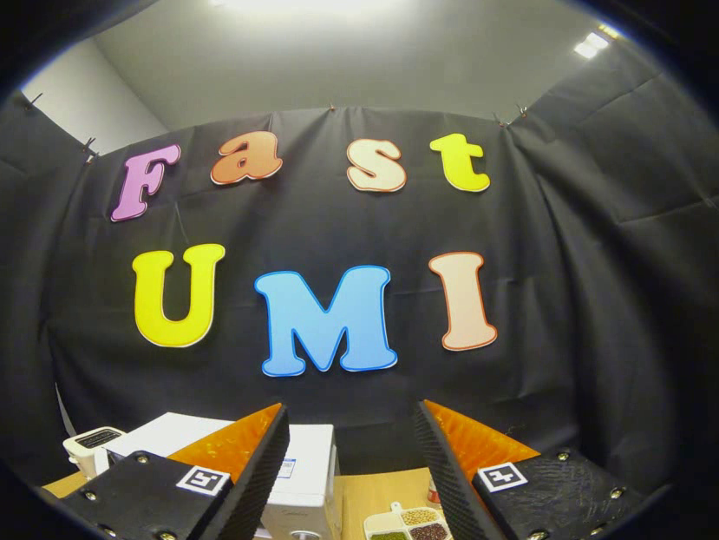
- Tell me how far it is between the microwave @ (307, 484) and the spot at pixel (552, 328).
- They're about 77.5 cm apart.
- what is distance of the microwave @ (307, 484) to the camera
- It's about 26.4 cm away.
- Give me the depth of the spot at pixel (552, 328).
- Looks like 66.7 cm.
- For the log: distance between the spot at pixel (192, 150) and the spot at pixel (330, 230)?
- approx 58.5 cm
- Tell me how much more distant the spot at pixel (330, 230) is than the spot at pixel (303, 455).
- The spot at pixel (330, 230) is 37.9 cm farther back.
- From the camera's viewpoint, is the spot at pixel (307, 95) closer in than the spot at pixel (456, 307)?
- no
